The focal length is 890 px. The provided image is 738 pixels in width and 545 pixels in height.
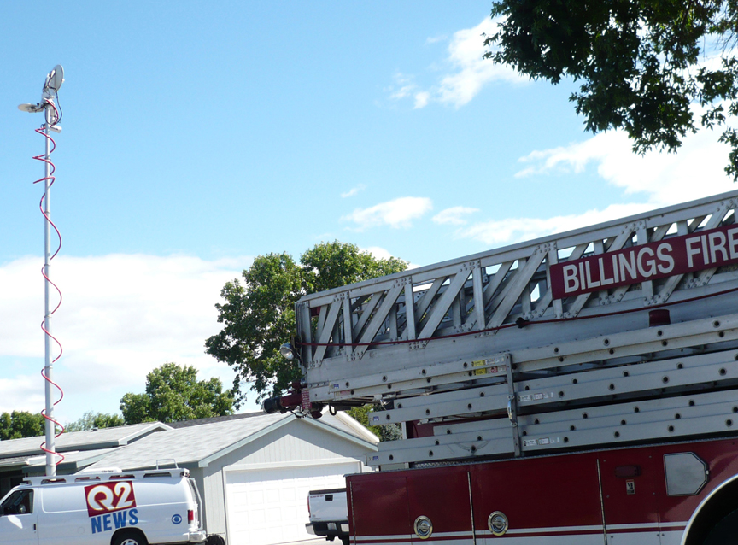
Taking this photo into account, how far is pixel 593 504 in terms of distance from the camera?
6.53m

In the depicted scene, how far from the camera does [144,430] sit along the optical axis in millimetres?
34748

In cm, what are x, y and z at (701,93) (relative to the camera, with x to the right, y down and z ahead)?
(446, -239, 1196)

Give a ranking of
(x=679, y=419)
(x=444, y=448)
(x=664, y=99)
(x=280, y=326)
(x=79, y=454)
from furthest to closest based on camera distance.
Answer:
1. (x=280, y=326)
2. (x=79, y=454)
3. (x=664, y=99)
4. (x=444, y=448)
5. (x=679, y=419)

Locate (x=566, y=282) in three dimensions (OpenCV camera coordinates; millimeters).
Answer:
(1605, 81, 7183)

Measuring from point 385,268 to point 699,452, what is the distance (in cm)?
4243

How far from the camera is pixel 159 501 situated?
21257 millimetres

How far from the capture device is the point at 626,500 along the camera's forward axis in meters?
6.37

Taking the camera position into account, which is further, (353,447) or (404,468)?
(353,447)

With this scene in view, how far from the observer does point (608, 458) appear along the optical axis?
6527 millimetres

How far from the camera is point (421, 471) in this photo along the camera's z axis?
748cm

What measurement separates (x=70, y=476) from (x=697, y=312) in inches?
720

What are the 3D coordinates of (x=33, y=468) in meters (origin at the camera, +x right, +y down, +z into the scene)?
(-11.21, 6.56, 29.36)

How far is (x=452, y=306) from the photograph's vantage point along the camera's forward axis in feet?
26.0

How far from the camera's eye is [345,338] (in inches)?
341

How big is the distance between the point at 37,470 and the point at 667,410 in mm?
27026

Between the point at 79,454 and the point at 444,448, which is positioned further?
the point at 79,454

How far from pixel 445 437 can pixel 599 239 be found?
2091 mm

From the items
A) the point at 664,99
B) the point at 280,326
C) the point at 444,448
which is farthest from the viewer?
the point at 280,326

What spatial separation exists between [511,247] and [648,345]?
5.03 ft

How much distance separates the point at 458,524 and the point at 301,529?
2172 cm

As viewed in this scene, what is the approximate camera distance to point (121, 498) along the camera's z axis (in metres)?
21.2

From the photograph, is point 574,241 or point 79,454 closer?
point 574,241
